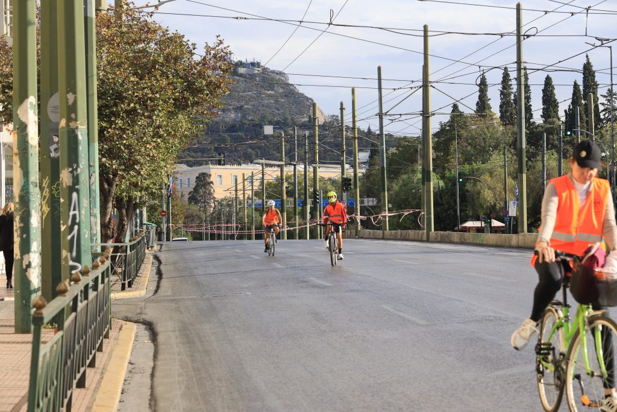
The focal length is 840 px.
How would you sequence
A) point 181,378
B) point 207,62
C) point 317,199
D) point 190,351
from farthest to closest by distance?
point 317,199, point 207,62, point 190,351, point 181,378

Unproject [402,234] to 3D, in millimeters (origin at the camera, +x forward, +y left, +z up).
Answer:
(51344, -5694, -1758)

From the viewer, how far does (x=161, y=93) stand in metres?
21.0

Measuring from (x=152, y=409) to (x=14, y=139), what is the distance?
5512 millimetres

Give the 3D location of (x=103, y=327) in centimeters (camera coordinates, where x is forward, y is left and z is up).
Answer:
(937, 227, -134)

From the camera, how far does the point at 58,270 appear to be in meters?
11.8

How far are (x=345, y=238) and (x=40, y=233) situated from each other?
1958 inches

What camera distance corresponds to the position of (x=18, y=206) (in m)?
11.1

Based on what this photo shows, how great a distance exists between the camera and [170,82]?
22.9 meters

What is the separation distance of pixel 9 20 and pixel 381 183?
3257 centimetres

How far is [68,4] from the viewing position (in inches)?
437

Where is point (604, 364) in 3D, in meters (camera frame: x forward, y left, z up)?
(5.44, -1.90, -1.02)

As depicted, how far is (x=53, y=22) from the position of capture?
11.6 meters

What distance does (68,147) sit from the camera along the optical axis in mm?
11125

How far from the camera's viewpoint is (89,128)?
1378 centimetres

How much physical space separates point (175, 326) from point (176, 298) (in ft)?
13.3

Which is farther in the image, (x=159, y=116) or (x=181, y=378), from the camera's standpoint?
(x=159, y=116)

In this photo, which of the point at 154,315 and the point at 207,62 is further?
the point at 207,62

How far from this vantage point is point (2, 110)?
20359mm

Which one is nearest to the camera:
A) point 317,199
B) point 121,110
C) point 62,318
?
point 62,318

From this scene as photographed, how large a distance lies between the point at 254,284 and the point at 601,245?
507 inches

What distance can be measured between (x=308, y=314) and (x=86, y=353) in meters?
5.71

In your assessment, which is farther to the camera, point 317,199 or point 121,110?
point 317,199
